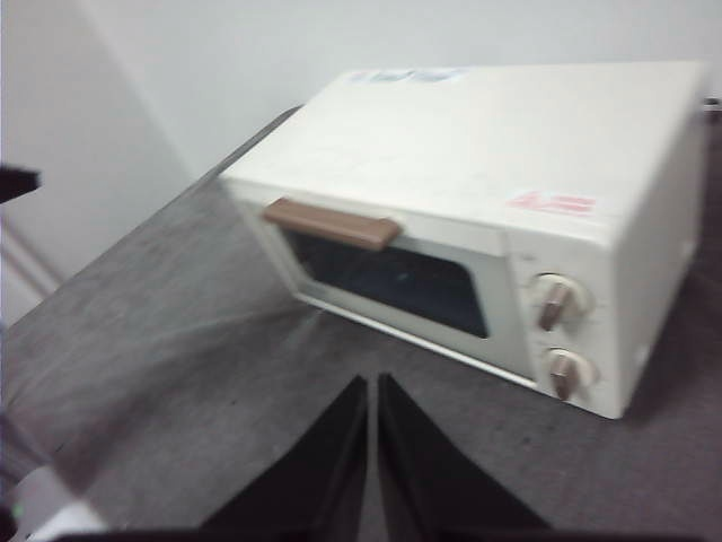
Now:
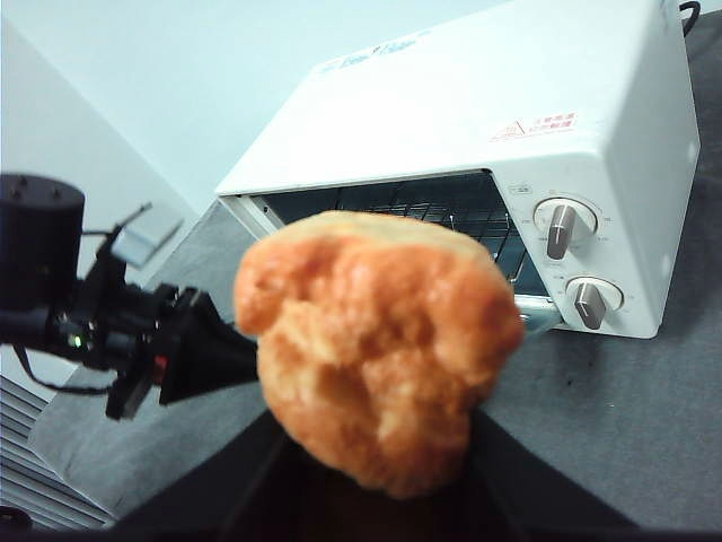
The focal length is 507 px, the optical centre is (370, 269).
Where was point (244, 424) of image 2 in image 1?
[200, 403]
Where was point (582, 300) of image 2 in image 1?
[559, 372]
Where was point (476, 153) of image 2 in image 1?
[492, 212]
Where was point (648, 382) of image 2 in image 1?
[600, 459]
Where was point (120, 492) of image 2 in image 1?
[61, 439]
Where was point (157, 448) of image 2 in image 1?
[108, 407]
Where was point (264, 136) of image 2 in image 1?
[285, 127]
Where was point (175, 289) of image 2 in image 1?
moved
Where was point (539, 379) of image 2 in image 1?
[498, 431]
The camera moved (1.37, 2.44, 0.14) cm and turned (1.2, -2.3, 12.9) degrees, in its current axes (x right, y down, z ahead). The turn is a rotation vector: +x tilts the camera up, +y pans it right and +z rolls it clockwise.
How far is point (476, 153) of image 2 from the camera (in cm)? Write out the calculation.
Same point in image 1: (492, 212)
Lens distortion: small
Corrected for the turn = (492, 212) rotated by (-1.2, 2.3, -12.9) degrees = (498, 194)
Parallax in y = 194 − 153 = 41 px
Pixels from centre = 194 − 269 = -75 px
Depth = (focal length × move down − pixels from centre × move ahead) ÷ parallax = (507 × 2.44 − (-75) × 0.14) ÷ 41 = (1237.08 − (-10.5)) ÷ 41 = 1247.58 ÷ 41 = 30.4 cm
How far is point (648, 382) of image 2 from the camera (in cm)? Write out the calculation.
Same point in image 1: (600, 459)
Lens distortion: small
Corrected for the turn = (600, 459) rotated by (-1.2, 2.3, -12.9) degrees = (666, 415)
Parallax in y = 415 − 382 = 33 px
Pixels from centre = 415 − 269 = 146 px
Depth = (focal length × move down − pixels from centre × move ahead) ÷ parallax = (507 × 2.44 − 146 × 0.14) ÷ 33 = (1237.08 − 20.44) ÷ 33 = 1216.64 ÷ 33 = 36.9 cm
